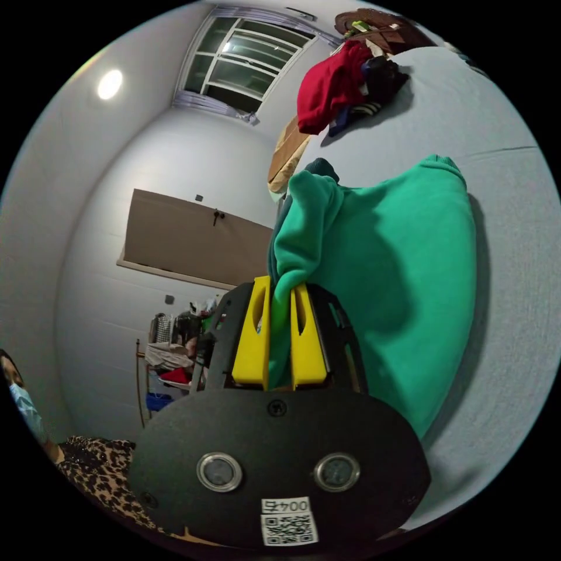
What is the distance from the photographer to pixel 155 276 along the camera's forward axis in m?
1.635

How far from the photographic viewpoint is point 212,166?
6.753 ft

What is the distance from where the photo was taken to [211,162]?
2.053 m

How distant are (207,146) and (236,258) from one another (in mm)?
2178

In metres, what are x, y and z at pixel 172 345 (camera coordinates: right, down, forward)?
(-1.012, 0.548, 1.244)

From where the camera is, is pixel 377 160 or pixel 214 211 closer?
pixel 377 160

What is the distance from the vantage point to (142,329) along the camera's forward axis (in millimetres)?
1467

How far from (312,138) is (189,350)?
5.647 feet

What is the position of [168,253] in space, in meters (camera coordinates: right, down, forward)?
(-1.332, -0.376, 1.614)

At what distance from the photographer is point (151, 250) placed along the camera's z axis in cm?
151.7

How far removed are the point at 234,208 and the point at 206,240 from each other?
75.0cm

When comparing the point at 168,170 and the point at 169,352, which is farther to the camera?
the point at 168,170

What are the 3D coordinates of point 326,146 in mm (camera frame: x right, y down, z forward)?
(140, -437, 394)

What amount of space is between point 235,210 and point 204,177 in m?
0.752

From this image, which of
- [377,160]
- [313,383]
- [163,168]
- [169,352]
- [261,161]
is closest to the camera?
[313,383]

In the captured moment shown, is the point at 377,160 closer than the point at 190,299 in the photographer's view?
Yes

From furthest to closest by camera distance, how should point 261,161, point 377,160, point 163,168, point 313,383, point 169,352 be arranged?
1. point 261,161
2. point 163,168
3. point 169,352
4. point 377,160
5. point 313,383

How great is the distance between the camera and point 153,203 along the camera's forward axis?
131.3 cm

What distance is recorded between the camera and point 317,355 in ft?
0.225

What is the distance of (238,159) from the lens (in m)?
2.246

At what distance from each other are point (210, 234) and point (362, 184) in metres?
1.785

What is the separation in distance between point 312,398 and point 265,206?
263.4 centimetres

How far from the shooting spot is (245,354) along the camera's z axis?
6.8cm
